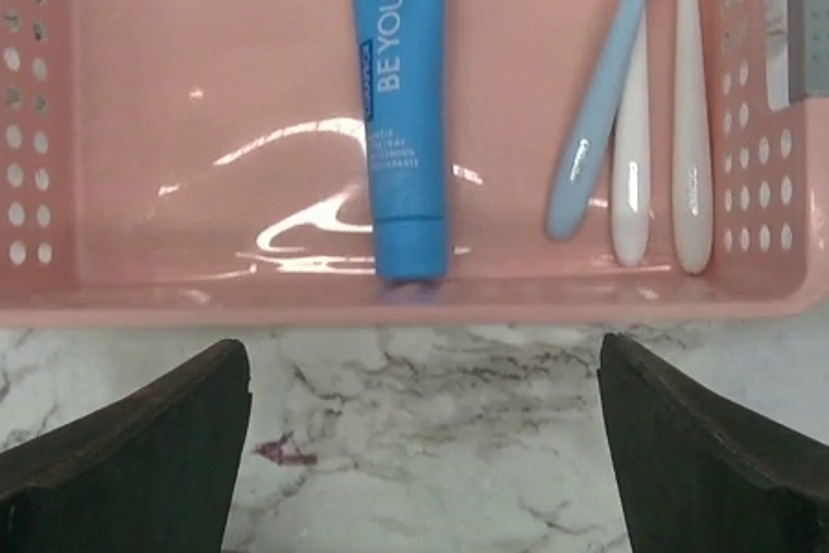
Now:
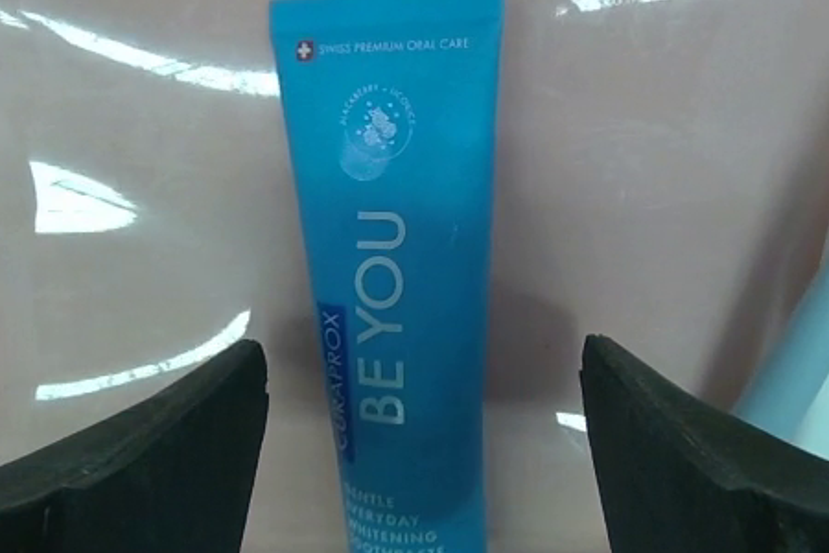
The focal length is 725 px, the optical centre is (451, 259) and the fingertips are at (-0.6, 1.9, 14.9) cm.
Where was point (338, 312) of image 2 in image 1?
[368, 43]
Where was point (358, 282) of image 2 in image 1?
[379, 25]
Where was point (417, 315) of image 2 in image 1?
[408, 37]
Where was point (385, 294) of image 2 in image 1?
[392, 27]
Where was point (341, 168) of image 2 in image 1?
out of view
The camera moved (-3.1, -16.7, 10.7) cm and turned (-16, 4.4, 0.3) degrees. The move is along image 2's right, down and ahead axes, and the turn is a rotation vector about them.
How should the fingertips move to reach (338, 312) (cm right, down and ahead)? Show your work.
Same point in image 1: (368, 43)
Lens distortion: small
Without the rotation = (368, 43) rotated by (16, -4.4, -0.3) degrees = (293, -209)
Disparity in y = -209 - 312 = -521 px
Pixels from centre = -209 - 259 = -468 px
Depth = (focal length · move down - pixels from centre · move ahead) / disparity = (725 · (-16.7) - (-468) · 10.7) / (-521) = (-12107.5 - (-5007.6)) / (-521) = -7099.9 / (-521) = 13.6 cm
Right of the camera = (x - centre x) · depth / focal length = (338 - 451) · 13.6 / 725 = -2.1 cm
Down from the camera = (y - centre y) · depth / focal length = (312 - 259) · 13.6 / 725 = 1.0 cm
Offset = (right, down, depth) - fingertips = (-2.1, 1.0, 13.6) - (-0.6, 1.9, 14.9) = (-1.5, -0.9, -1.3) cm
Would the fingertips close on that exact spot? maybe
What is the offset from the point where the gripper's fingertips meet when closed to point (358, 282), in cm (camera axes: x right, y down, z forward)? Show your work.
Same point in image 1: (379, 25)
Lens distortion: small
Without the rotation = (379, 25) rotated by (16, -4.4, -0.3) degrees = (305, -232)
Disparity in y = -232 - 282 = -514 px
Pixels from centre = -232 - 259 = -491 px
Depth = (focal length · move down - pixels from centre · move ahead) / disparity = (725 · (-16.7) - (-491) · 10.7) / (-514) = (-12107.5 - (-5253.7)) / (-514) = -6853.8 / (-514) = 13.3 cm
Right of the camera = (x - centre x) · depth / focal length = (358 - 451) · 13.3 / 725 = -1.7 cm
Down from the camera = (y - centre y) · depth / focal length = (282 - 259) · 13.3 / 725 = 0.4 cm
Offset = (right, down, depth) - fingertips = (-1.7, 0.4, 13.3) - (-0.6, 1.9, 14.9) = (-1.1, -1.5, -1.6) cm
Would the fingertips close on that exact spot? no
